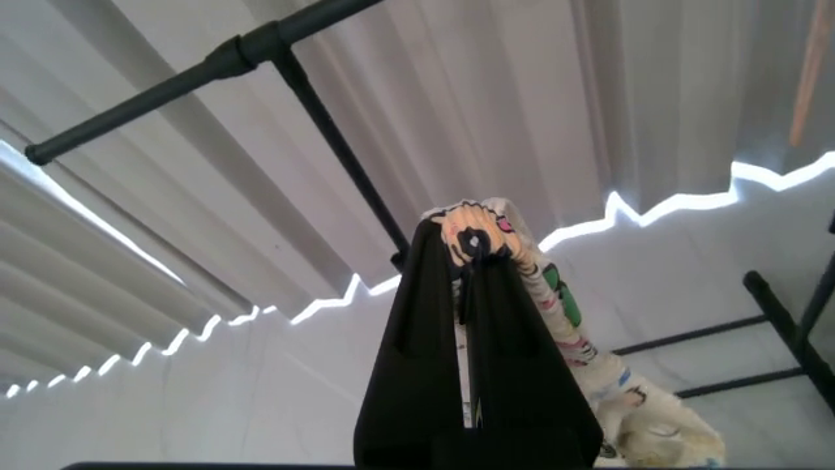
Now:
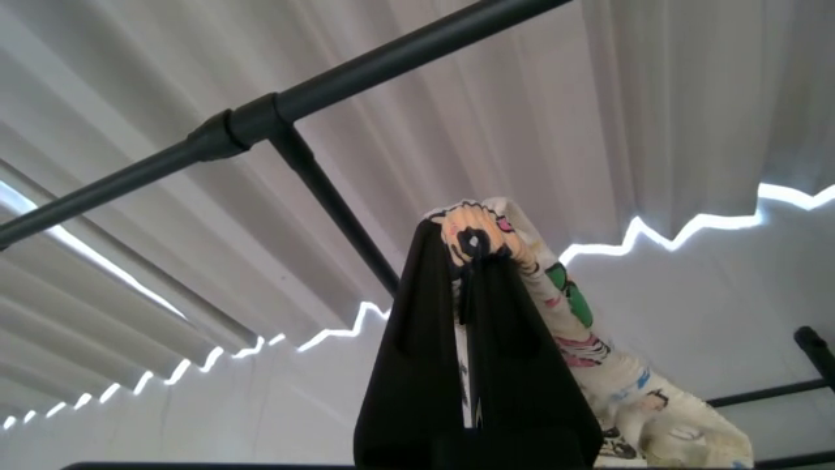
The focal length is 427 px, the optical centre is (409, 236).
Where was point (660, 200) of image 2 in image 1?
[637, 177]
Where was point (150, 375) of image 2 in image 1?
[149, 345]
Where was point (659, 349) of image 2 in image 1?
[634, 317]
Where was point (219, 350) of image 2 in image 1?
[217, 318]
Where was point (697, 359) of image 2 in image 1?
[669, 327]
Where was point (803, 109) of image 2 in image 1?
[766, 88]
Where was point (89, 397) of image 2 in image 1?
[88, 370]
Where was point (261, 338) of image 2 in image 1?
[256, 307]
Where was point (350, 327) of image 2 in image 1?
[341, 295]
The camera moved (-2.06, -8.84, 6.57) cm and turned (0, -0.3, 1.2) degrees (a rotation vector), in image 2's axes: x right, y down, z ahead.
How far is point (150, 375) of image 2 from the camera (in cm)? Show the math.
In image 1: (149, 345)
Lens distortion: small
With the camera's turn undone = (149, 345) rotated by (0, 0.3, -1.2) degrees = (154, 350)
Disparity in y = 350 - 375 = -25 px
Pixels from centre = 350 - 236 = 114 px
Depth = (focal length * move down - pixels from centre * move ahead) / disparity = (427 * (-8.84) - 114 * 6.57) / (-25) = (-3774.68 - 748.98) / (-25) = -4523.66 / (-25) = 180.9 cm
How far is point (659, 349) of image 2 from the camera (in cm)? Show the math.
In image 1: (634, 317)
Lens distortion: small
With the camera's turn undone = (634, 317) rotated by (0, 0.3, -1.2) degrees = (639, 312)
Disparity in y = 312 - 349 = -37 px
Pixels from centre = 312 - 236 = 76 px
Depth = (focal length * move down - pixels from centre * move ahead) / disparity = (427 * (-8.84) - 76 * 6.57) / (-37) = (-3774.68 - 499.32) / (-37) = -4274 / (-37) = 115.5 cm
